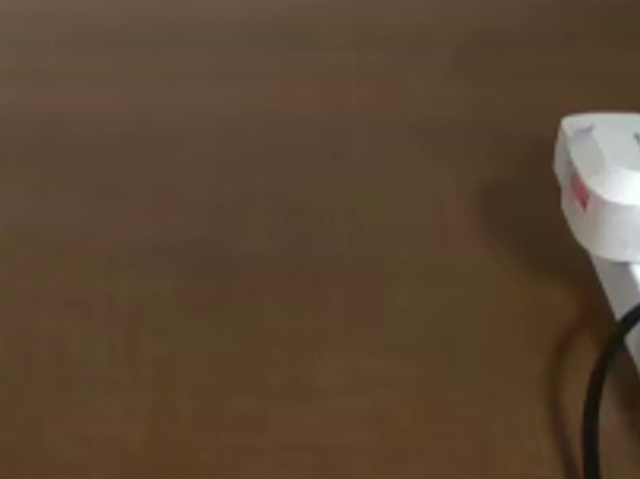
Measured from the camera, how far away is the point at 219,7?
23.06 inches

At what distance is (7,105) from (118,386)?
203mm

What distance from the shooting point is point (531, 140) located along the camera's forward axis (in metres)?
0.48

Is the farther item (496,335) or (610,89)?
(610,89)

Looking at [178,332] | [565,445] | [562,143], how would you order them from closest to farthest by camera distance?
1. [565,445]
2. [178,332]
3. [562,143]

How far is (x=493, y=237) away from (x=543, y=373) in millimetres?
76

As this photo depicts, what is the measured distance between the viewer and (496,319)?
38.1cm

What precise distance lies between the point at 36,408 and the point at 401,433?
0.381 feet

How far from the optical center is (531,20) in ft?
1.94

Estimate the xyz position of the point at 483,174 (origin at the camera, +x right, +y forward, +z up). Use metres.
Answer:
(0.069, 0.458, 0.029)

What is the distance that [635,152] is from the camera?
0.36 metres

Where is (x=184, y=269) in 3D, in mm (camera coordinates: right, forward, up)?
(-52, 392, -11)

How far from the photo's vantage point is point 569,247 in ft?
1.38

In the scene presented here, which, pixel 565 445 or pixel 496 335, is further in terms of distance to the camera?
pixel 496 335

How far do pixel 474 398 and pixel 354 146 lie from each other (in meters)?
0.16

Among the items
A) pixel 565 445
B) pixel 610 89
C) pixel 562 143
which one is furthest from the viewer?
pixel 610 89

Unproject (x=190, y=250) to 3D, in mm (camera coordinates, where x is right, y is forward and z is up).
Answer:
(-51, 401, -4)

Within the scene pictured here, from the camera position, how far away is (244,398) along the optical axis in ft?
1.12

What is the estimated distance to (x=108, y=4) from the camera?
0.58m

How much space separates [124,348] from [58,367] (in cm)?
2.4

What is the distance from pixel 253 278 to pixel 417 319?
0.06m

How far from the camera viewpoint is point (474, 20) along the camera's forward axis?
1.926 feet
